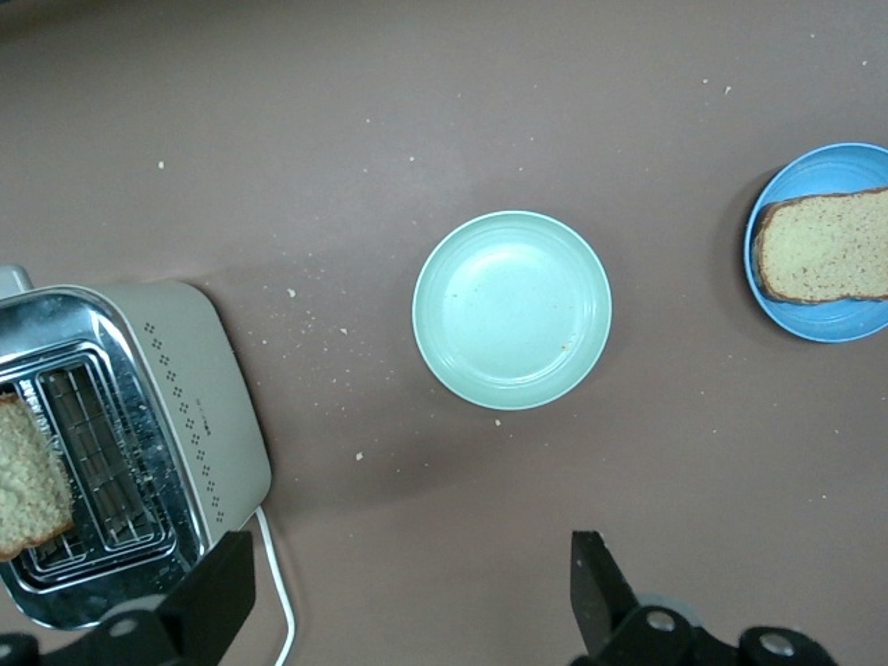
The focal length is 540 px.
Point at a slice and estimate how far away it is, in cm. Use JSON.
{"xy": [822, 243], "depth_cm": 52.6}
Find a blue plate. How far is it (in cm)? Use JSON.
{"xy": [840, 167], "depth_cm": 53.3}
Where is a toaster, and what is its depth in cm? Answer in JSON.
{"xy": [125, 371], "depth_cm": 37.3}
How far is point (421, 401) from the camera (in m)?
0.565
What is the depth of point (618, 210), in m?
0.544
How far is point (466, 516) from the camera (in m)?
0.583
